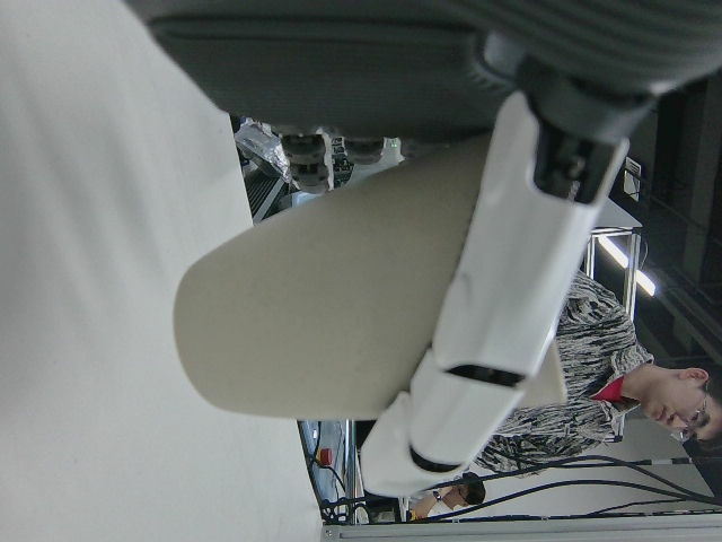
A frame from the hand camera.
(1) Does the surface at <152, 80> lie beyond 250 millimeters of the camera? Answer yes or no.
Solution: Yes
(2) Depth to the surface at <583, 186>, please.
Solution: Roughly 77 millimeters
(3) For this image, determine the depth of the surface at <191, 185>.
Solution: Roughly 386 millimeters
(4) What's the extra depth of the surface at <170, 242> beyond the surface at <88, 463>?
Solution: Roughly 99 millimeters
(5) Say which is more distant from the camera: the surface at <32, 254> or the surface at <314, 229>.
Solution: The surface at <32, 254>
